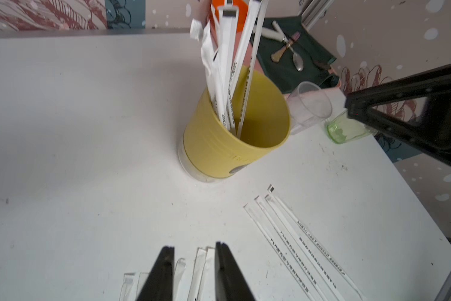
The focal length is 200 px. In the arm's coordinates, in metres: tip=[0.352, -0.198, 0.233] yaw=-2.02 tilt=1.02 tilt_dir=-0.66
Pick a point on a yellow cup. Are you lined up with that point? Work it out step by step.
Yellow cup: pixel (214, 153)
Where the gripper would land if it went straight down: (144, 257)
Offset right in the image: about 0.061 m
Offset up in the image: about 0.106 m
Image right, in the arm's axes = (cos(yaw), sin(yaw)) = (cos(-2.02), sin(-2.02)) = (-0.434, -0.901)
Image up, in the arm's axes = (-sin(yaw), cos(yaw)) = (0.901, -0.434)
Move = offset right * image right + offset up * image up = 0.061 * (-0.434, -0.901) + 0.106 * (0.901, -0.434) = (0.069, -0.101) m
New position = tip + move = (0.352, -0.198) + (0.069, -0.101) = (0.421, -0.299) m
Distance to move = sqrt(0.069^2 + (-0.101)^2) = 0.122 m
Lined up (within 0.02 m)? 0.122 >= 0.02, so no
